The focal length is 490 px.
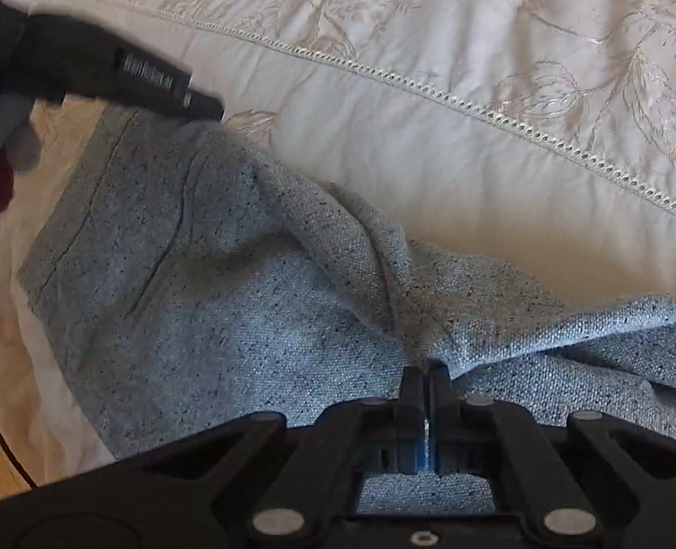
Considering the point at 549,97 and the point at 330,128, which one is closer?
the point at 549,97

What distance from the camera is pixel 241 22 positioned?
327 mm

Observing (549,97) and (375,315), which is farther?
(549,97)

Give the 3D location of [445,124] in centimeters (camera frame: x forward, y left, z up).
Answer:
(24.2, -5.4, 7.8)

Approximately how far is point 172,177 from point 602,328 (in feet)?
0.638

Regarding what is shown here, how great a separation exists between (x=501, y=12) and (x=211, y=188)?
19.7cm

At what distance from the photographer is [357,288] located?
171mm

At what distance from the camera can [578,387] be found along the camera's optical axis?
0.147 metres

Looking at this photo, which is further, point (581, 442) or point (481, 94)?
point (481, 94)

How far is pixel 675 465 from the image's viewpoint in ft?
0.206

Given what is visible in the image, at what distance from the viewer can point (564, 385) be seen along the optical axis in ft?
0.486

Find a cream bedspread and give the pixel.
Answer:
[547,21]

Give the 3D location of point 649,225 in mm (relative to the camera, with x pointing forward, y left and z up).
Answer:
(190, -139, 22)

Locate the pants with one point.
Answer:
[253,287]

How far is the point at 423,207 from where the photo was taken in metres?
0.231

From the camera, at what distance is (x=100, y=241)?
0.825 feet

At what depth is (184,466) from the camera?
78 mm

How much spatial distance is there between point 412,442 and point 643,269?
152 millimetres

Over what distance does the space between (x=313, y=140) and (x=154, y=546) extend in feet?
0.792
